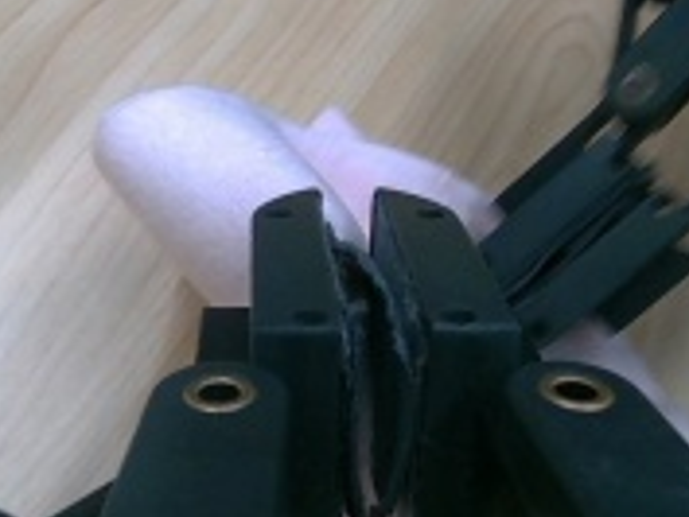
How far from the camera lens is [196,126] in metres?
0.116

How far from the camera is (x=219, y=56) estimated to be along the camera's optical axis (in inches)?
8.01

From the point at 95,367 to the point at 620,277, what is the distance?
0.294 ft

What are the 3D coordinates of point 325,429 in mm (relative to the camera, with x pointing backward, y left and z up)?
(-74, 2, -15)

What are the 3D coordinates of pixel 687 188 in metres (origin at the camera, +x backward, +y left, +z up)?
(-0.204, -0.080, 0.016)

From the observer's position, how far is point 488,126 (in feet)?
0.672

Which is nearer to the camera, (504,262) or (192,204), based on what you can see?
(192,204)

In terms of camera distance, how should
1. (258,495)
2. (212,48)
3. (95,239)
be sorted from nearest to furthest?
(258,495)
(95,239)
(212,48)

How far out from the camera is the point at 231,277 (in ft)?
0.391

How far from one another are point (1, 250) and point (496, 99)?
0.400 feet

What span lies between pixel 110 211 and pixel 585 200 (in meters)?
0.092

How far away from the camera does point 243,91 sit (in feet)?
0.648

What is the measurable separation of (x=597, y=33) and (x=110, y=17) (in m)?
0.130

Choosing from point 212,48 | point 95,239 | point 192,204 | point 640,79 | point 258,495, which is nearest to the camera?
point 258,495

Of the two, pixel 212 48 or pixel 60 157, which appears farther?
pixel 212 48

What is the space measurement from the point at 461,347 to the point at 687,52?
0.265ft

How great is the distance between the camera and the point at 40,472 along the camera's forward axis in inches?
5.30

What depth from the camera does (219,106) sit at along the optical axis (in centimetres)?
12.1

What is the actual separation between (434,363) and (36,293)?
0.340 ft

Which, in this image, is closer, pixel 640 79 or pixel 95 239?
pixel 640 79

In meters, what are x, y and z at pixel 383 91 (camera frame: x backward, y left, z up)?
(-0.206, -0.009, 0.040)

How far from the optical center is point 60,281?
0.157 metres

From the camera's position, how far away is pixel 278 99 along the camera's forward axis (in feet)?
0.649
